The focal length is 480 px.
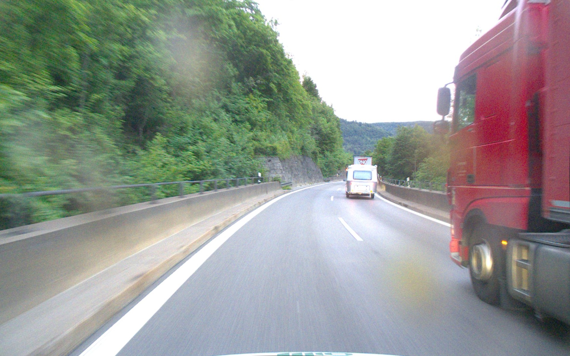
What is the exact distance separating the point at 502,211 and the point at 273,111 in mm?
53434

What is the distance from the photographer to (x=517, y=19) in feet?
17.9

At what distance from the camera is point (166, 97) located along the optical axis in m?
38.5

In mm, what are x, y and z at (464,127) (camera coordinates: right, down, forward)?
(2340, -605, 6406)

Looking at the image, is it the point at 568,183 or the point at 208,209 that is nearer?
the point at 568,183

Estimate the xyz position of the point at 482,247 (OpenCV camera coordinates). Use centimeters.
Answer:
(254, 91, 631)

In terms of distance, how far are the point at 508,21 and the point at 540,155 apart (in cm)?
179

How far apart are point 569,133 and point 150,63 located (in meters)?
26.0

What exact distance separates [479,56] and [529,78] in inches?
60.4

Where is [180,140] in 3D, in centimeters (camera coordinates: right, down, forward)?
(-737, -224, 3235)

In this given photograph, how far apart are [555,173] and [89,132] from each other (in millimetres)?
24295

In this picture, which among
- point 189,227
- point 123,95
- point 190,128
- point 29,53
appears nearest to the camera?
point 189,227

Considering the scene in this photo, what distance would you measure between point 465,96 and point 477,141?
1.96ft

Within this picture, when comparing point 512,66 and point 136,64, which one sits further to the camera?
point 136,64

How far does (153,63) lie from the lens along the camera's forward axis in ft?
90.7

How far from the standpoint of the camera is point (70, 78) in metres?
24.5

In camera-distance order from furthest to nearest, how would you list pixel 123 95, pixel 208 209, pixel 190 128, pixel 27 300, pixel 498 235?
pixel 190 128 > pixel 123 95 > pixel 208 209 > pixel 498 235 > pixel 27 300

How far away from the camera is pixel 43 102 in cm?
2071

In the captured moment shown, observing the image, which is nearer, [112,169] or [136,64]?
[112,169]

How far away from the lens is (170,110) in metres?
35.1

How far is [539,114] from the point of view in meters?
4.83

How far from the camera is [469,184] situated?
22.0 feet

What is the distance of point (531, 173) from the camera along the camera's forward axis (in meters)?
4.95
